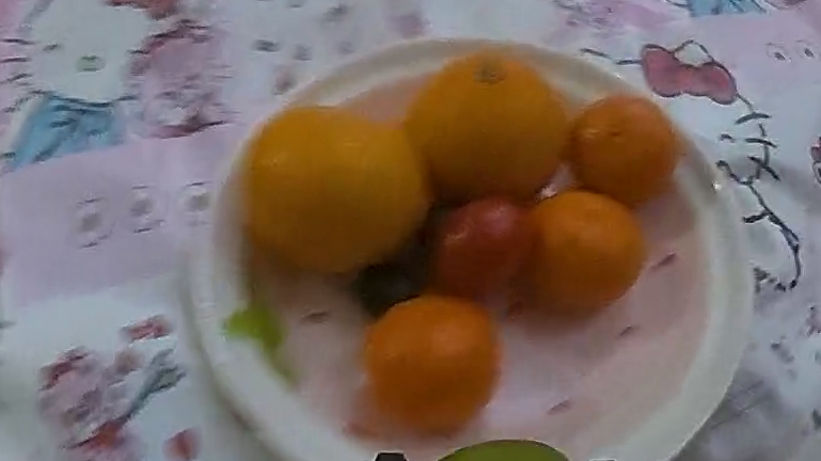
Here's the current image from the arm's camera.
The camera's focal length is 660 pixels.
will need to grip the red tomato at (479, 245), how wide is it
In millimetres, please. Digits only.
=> 33
